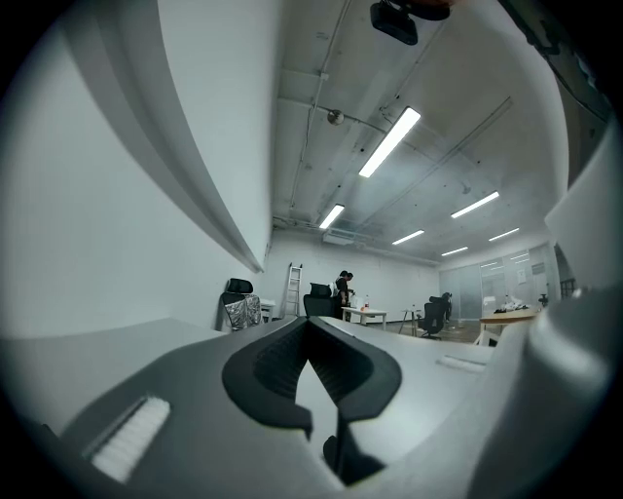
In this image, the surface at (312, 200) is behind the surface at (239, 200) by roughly 8.7 feet.
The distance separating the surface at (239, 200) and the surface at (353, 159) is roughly 7.4 feet.
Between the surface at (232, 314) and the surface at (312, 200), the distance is 10.6 feet.
